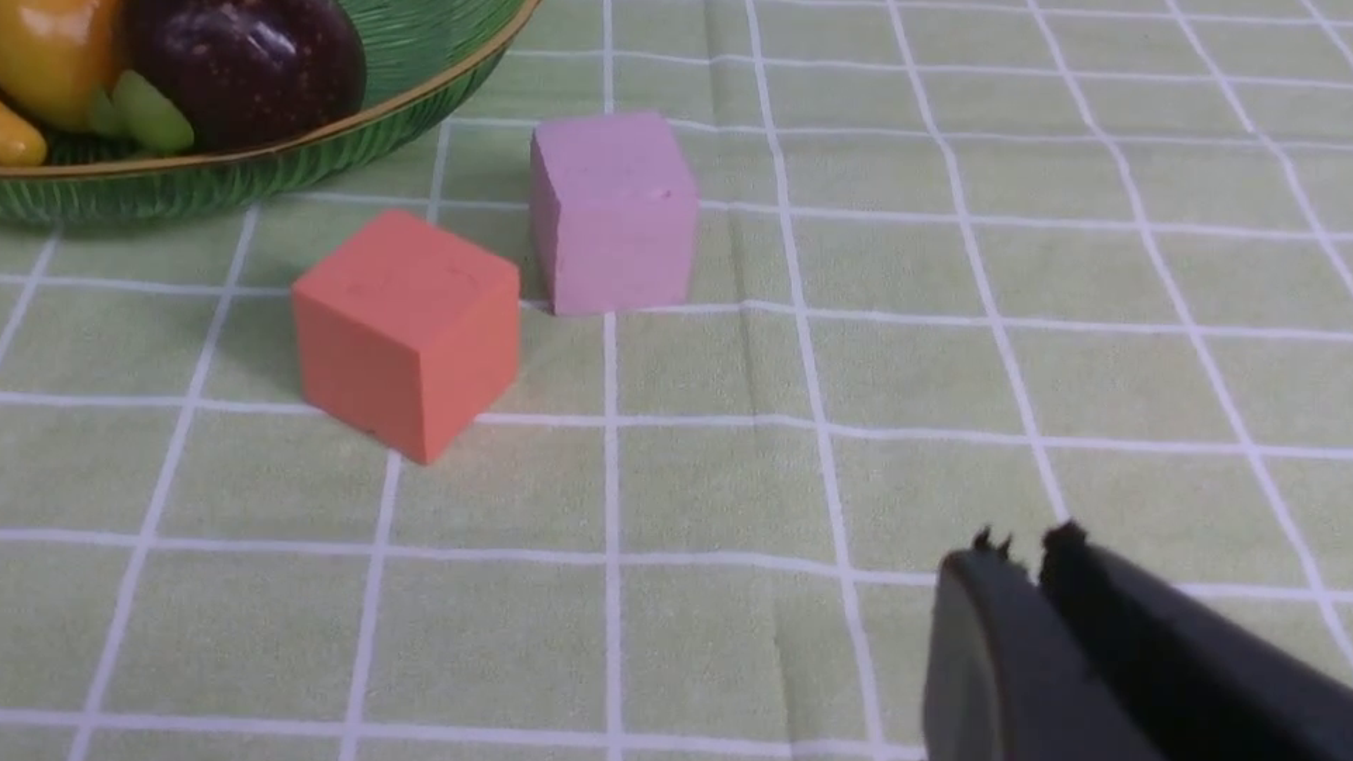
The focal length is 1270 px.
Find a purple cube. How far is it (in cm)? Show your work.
Pixel: (615, 194)
Endpoints: (605, 116), (624, 309)
Apparent size = √((624 − 605)² + (309 − 116)²) = 194 px
True size ≈ 4.8 cm
Distance from the camera = focal length × true size ÷ apparent size = 1270 × 4.8 ÷ 194 = 31.4 cm
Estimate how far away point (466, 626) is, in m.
0.25
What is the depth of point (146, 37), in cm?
31.3
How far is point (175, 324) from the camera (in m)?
0.31
